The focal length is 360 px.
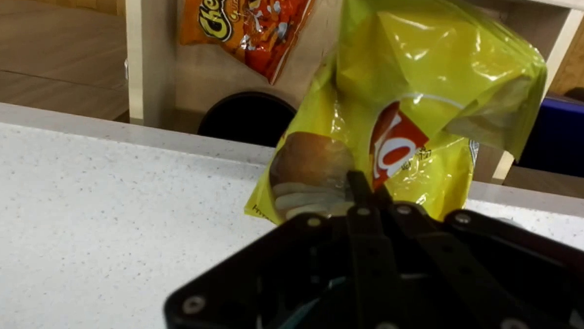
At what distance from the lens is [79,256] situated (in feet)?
1.088

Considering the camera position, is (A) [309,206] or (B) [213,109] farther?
(B) [213,109]

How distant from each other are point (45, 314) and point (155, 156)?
0.749 ft

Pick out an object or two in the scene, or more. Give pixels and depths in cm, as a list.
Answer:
- yellow chip bag [412,58]: 13.2 cm

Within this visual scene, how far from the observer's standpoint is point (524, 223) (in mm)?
292

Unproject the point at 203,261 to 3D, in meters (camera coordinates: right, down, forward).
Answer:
(-0.080, 0.087, 0.327)

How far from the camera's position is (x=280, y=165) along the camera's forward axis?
16.8 centimetres

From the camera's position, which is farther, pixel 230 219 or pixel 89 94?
pixel 89 94

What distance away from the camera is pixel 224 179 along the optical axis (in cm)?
28.6

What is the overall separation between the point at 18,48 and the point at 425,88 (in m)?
0.637

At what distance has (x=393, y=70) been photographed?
0.135 meters

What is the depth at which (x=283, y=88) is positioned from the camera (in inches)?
15.99

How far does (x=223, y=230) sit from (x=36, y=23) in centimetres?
69.1

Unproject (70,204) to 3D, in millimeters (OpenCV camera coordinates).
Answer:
(-187, 34, 307)

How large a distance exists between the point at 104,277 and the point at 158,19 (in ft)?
0.816

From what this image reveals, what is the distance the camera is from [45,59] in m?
0.519

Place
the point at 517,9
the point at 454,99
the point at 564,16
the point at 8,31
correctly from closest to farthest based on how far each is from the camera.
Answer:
the point at 454,99 → the point at 564,16 → the point at 517,9 → the point at 8,31

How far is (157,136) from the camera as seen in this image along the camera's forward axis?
0.953 ft
